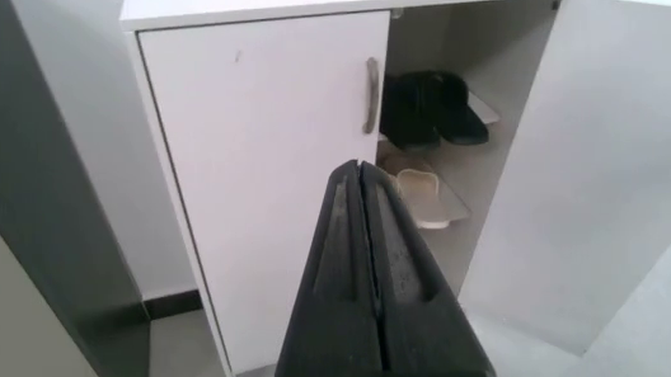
Tell me how far into the scene the spot at (644, 267) sits, measured from the camera.
A: 57.4 centimeters
B: 41.0 centimeters
C: 80.5 centimeters
-> A: 57.4 centimeters
Would the spot at (93, 168) be farther from the viewpoint than the spot at (193, 197)?
A: Yes
B: No
-> A: Yes
distance camera the spot at (8, 203)
A: 12.8 centimeters
B: 40.2 centimeters
C: 22.7 centimeters
-> B: 40.2 centimeters
